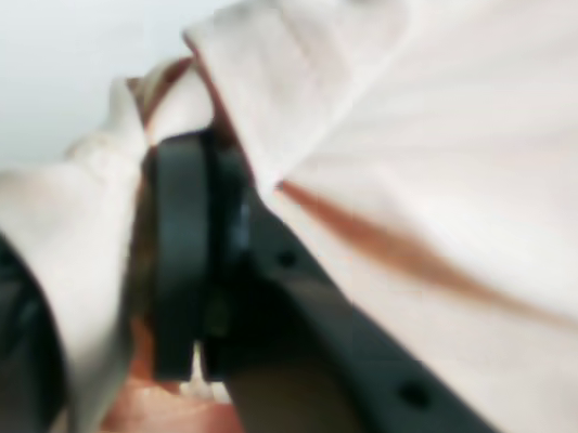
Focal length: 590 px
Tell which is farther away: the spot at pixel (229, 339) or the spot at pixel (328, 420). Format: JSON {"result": "spot at pixel (229, 339)"}
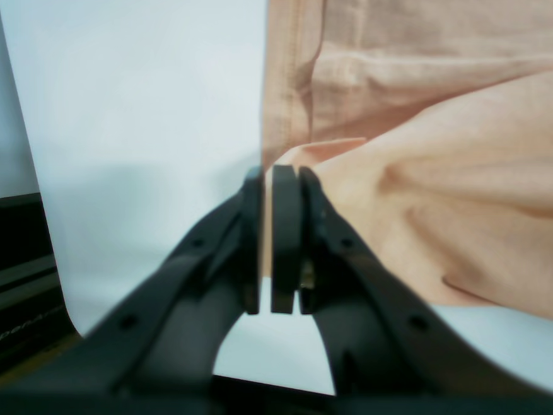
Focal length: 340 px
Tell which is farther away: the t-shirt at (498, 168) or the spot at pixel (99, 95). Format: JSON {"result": "spot at pixel (99, 95)"}
